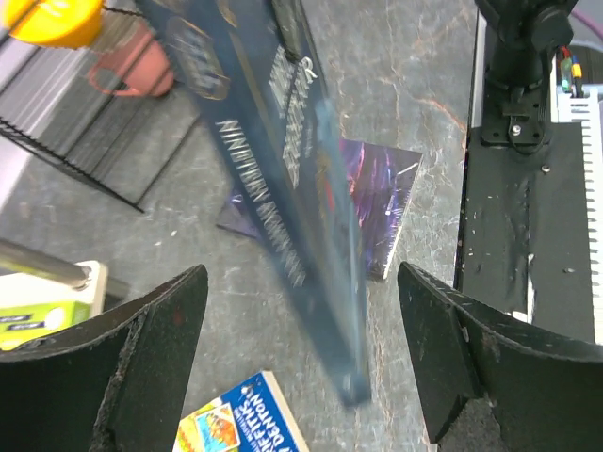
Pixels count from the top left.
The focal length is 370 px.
Which is closer: point (339, 31), point (411, 172)?
Answer:
point (411, 172)
Can you tell me which is farther away, point (257, 38) or point (363, 100)?
Answer:
point (363, 100)
At what distance from the camera does point (411, 44) appear? Round it.
Answer:
about 20 in
Which is the more faraway one, point (62, 300) or point (343, 76)?
Answer:
point (343, 76)
What distance is there between point (343, 76) and point (411, 172)? Round it.
Answer:
about 8 in
